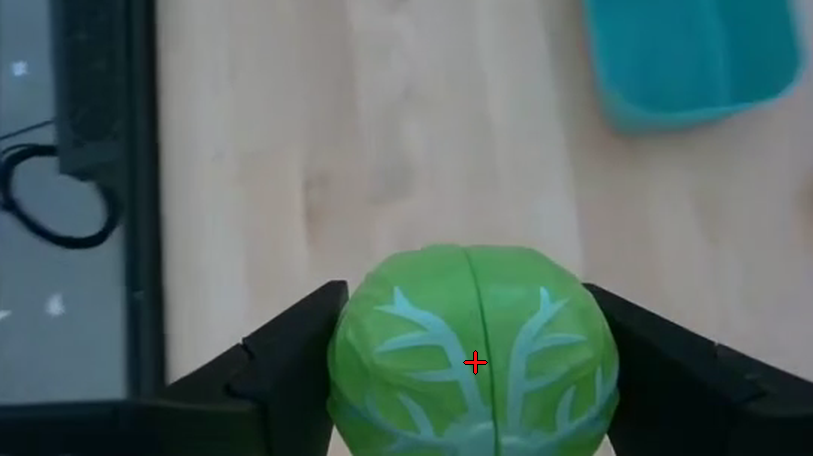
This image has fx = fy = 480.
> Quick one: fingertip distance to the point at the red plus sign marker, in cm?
~4 cm
